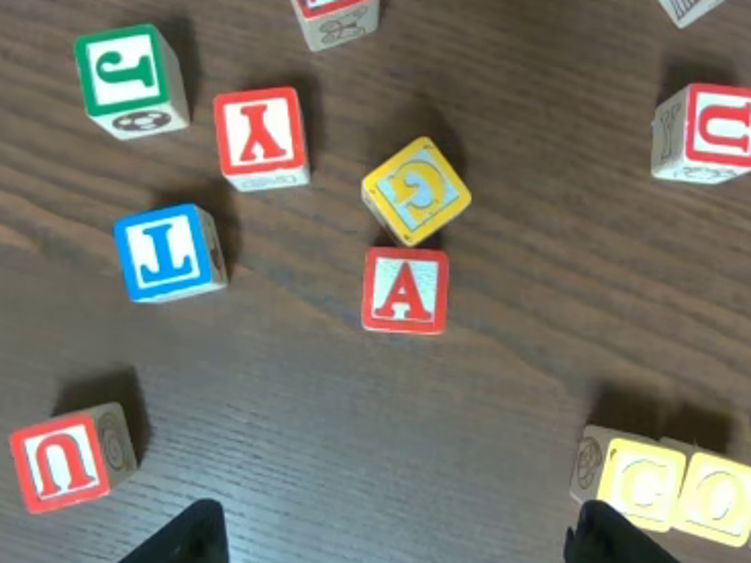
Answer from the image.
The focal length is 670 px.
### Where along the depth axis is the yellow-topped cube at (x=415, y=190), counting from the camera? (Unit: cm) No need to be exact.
24cm

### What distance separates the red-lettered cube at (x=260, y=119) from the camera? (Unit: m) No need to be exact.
0.24m

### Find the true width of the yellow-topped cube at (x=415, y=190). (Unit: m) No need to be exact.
0.03m

